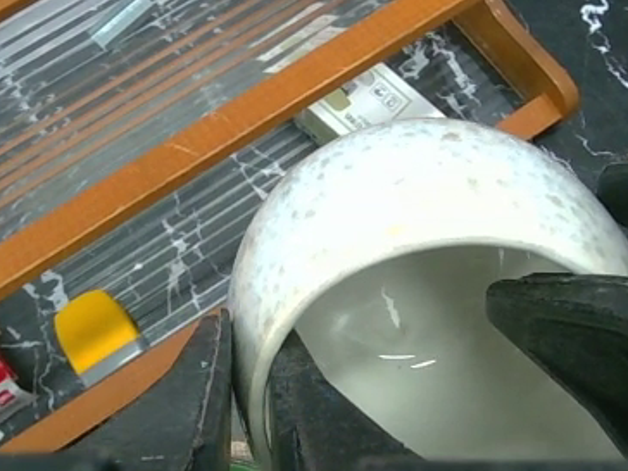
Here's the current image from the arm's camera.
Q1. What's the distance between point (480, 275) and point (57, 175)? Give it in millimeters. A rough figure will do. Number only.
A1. 207

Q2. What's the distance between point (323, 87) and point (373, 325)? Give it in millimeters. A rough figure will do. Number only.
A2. 159

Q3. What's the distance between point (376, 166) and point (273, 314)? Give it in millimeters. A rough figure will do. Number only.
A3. 35

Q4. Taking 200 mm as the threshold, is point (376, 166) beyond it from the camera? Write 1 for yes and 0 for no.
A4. 0

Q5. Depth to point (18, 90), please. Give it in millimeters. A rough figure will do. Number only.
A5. 310

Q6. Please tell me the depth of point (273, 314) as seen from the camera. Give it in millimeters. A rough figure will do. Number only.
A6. 122

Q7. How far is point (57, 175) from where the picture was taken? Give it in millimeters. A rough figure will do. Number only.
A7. 297

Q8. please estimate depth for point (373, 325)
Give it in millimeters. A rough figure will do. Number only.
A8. 172

